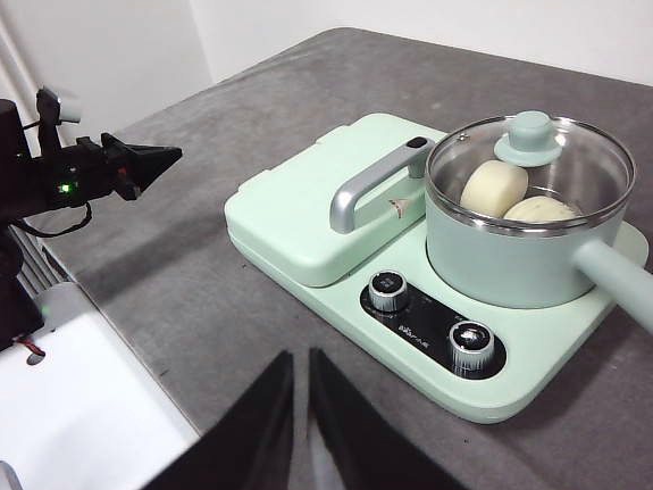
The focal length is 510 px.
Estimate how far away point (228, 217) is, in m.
0.550
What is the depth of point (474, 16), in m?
0.906
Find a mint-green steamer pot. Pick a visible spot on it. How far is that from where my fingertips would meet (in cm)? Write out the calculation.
Where the fingertips would meet: pixel (302, 367), depth ≈ 12.3 cm
Mint-green steamer pot: pixel (508, 263), depth ≈ 39.6 cm
Forward = object depth - fingertip depth = 39.6 - 12.3 = 27.3 cm
Right of the fingertips ≈ 16.0 cm
Down from the fingertips ≈ -1.5 cm
Total distance = √(forward² + right² + down²) = √(27.3² + 16.0² + (-1.5)²) = 31.7 cm
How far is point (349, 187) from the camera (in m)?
0.478
